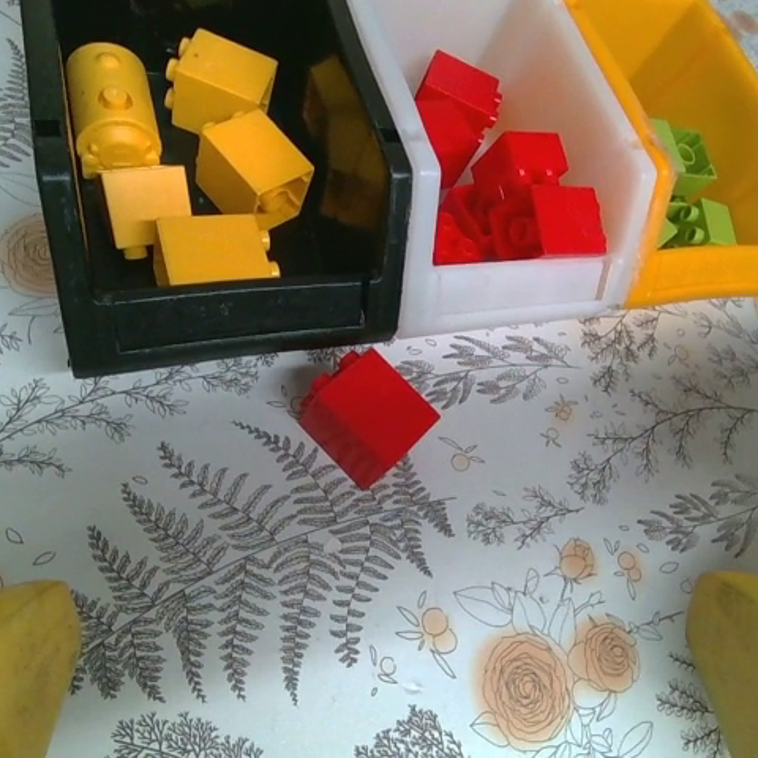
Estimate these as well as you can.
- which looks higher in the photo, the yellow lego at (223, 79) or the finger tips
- The yellow lego at (223, 79) is higher in the photo.
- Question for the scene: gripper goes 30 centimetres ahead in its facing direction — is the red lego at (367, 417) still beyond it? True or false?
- false
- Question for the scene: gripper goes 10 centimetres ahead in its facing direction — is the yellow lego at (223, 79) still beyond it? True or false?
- true
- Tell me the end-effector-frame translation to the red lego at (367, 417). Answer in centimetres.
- The TCP reaches the red lego at (367, 417) after a tool-frame translation of 0.3 centimetres to the left, 3.9 centimetres down and 12.7 centimetres forward.
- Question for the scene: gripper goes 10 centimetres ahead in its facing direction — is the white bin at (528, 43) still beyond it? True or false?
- true
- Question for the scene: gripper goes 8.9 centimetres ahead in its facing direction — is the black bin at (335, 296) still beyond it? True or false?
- true
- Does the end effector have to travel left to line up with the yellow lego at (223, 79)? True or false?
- true
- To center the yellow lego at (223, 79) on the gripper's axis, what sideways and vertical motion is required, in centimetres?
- Shift 6.7 centimetres to the left and 7.3 centimetres up.
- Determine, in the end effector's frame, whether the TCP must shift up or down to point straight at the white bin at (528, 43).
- For pointing at the white bin at (528, 43), the required vertical shift in the gripper's own frame is up.
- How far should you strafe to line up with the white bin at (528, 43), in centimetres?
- It's 7.7 centimetres to the right.
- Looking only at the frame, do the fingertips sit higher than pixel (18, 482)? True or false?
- False.
